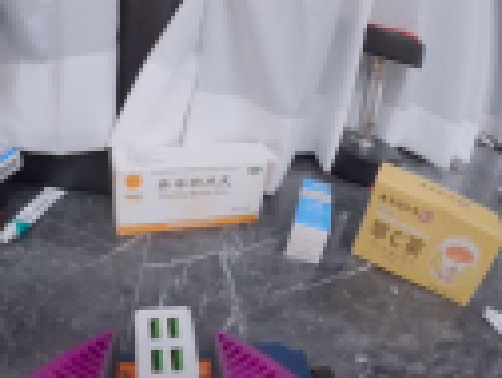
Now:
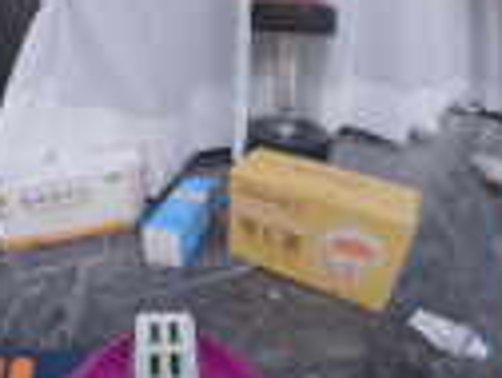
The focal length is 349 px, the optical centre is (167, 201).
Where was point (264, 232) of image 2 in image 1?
[392, 236]
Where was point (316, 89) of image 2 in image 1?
[389, 111]
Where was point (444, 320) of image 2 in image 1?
out of view
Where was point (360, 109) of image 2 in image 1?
[414, 133]
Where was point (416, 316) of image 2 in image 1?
[486, 311]
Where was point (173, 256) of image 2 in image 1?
[314, 253]
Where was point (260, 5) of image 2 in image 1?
[373, 30]
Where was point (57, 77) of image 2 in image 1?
[201, 59]
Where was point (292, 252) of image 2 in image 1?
[412, 254]
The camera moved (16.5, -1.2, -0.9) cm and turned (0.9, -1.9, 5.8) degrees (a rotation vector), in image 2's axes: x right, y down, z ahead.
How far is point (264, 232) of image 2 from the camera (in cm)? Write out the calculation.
Same point in image 1: (392, 236)
Lens distortion: too large to triangulate
Depth ≈ 32.0 cm
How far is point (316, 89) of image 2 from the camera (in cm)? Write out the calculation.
Same point in image 1: (389, 111)
Lens distortion: too large to triangulate
Depth ≈ 57.0 cm
